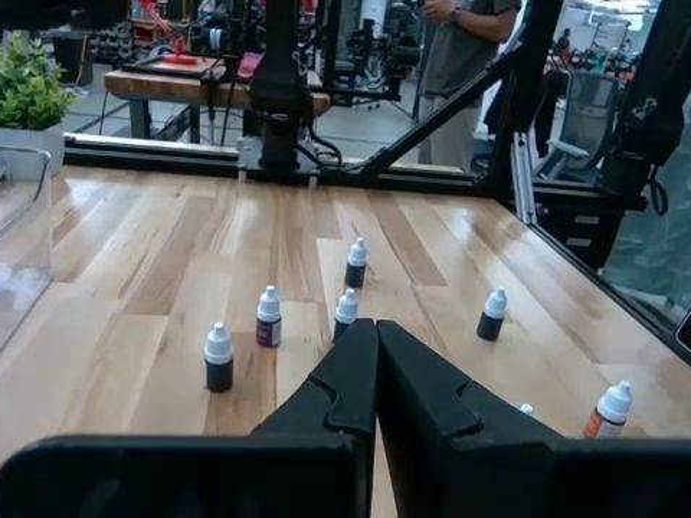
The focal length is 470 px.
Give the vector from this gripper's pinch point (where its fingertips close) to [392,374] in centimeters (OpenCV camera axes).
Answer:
(0.0, 0.1, -2.5)

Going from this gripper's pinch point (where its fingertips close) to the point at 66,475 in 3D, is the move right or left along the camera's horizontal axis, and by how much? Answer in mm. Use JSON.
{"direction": "left", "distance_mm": 30}

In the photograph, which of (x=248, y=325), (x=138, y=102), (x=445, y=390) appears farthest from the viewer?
(x=138, y=102)

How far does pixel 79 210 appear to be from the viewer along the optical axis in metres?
0.543

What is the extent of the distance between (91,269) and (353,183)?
1.369 ft

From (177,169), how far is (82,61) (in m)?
3.156

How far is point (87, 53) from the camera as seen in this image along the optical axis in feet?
10.436

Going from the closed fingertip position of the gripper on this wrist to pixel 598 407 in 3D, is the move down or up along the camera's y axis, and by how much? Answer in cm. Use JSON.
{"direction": "down", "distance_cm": 7.7}

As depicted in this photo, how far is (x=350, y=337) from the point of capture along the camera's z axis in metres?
0.094

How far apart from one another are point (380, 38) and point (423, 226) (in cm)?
243.4

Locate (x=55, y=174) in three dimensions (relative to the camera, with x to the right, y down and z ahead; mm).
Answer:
(-399, -116, 631)

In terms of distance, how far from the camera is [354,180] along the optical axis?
2.418 feet

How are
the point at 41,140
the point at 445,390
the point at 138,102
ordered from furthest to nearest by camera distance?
the point at 138,102 > the point at 41,140 > the point at 445,390

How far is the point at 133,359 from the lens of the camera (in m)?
0.331

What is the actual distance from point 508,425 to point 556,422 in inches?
12.16

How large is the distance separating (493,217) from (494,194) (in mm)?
93

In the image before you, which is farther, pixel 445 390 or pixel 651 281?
pixel 651 281

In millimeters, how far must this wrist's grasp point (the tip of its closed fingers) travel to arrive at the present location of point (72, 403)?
262

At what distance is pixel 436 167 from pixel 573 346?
17.97 inches

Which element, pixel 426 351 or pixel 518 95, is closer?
pixel 426 351

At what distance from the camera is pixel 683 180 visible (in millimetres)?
1846

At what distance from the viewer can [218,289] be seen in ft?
1.400

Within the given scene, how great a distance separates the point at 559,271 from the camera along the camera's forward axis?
55.3cm

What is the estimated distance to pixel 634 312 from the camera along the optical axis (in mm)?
483

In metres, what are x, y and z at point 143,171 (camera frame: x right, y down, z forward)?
(-0.302, -0.130, 0.691)

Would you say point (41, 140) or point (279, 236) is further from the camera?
point (41, 140)

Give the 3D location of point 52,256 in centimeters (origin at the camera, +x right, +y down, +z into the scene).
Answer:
(-28.3, -0.2, 44.2)
